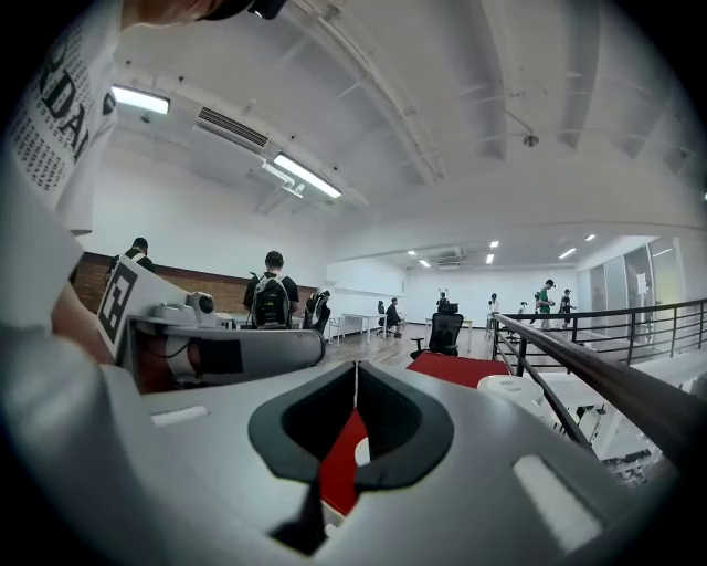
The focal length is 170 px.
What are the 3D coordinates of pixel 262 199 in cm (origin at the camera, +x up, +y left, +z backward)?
(156.9, 179.5, -276.4)

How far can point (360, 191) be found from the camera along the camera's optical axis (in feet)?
9.694

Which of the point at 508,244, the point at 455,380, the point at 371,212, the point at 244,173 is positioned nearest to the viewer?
the point at 455,380

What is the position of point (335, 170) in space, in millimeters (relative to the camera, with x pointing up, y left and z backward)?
(1806, 337, -2420)

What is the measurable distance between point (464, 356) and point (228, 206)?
5270 millimetres

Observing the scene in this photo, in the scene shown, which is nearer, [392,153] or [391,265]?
[392,153]

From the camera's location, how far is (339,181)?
8.550 feet

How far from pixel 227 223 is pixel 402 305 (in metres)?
5.387

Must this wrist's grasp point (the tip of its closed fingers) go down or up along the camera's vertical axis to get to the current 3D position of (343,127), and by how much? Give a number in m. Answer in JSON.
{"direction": "up", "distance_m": 2.014}

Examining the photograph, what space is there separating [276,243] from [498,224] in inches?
148.82

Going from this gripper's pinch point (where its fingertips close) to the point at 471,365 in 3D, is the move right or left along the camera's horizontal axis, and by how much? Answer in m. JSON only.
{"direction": "right", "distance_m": 0.723}

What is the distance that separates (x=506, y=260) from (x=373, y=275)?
14.320ft

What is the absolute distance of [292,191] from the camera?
6.968 ft

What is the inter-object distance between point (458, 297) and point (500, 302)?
1383mm

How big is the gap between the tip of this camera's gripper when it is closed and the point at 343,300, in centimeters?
431.2

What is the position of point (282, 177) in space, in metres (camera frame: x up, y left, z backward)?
(1.336, 0.947, -1.836)

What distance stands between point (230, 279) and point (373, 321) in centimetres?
424.8

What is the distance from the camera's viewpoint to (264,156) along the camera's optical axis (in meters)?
1.615

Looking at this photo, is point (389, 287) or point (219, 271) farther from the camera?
point (389, 287)

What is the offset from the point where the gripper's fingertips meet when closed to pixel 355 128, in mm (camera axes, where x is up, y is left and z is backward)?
(2012, 2, -1589)

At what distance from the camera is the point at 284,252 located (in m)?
3.174

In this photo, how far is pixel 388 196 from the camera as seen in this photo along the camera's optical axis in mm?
3017

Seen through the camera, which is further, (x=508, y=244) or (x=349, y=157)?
(x=508, y=244)

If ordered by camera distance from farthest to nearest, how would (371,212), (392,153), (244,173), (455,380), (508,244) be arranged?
(508,244) > (371,212) > (392,153) > (244,173) > (455,380)

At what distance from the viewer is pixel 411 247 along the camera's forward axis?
269.8 centimetres

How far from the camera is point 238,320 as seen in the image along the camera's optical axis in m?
2.023

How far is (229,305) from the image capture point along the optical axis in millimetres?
2425
